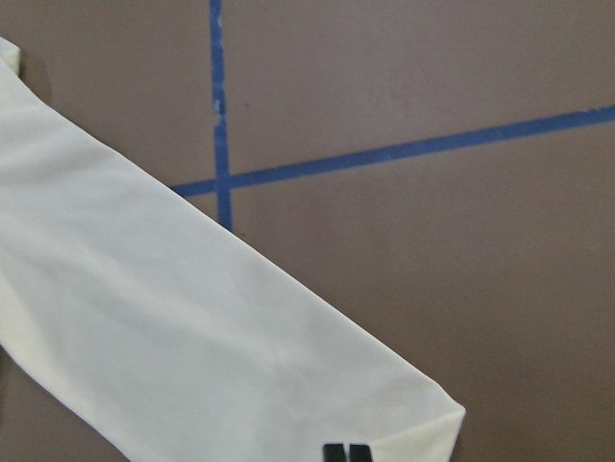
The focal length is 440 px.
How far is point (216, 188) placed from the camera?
303mm

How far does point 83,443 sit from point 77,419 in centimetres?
1.5

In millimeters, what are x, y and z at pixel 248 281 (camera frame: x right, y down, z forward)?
(-38, 32, 278)

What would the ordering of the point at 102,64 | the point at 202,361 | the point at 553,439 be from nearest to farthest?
the point at 553,439, the point at 202,361, the point at 102,64

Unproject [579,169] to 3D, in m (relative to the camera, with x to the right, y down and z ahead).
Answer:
(0.159, -0.035, 0.261)

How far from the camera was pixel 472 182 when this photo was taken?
0.270 m

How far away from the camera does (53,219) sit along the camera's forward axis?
1.047 ft

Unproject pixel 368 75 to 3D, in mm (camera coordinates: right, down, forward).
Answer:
(41, -106, 306)

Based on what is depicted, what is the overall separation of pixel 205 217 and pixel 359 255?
4.17 inches

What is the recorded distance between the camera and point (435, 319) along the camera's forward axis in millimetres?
252

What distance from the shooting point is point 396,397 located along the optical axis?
24.0 cm

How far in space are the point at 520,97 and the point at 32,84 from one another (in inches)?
14.64

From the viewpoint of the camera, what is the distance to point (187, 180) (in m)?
0.309

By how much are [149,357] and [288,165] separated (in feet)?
0.496

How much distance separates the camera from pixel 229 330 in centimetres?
27.1

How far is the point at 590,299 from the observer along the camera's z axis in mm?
240

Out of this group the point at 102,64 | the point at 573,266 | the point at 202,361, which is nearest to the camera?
the point at 573,266

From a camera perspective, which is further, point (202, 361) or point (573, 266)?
point (202, 361)

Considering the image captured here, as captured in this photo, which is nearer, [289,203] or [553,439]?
[553,439]

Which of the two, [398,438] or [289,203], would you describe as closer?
[398,438]

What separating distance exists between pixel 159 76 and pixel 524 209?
27.4 cm

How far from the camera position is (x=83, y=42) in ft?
1.201

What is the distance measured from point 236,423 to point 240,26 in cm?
28.0
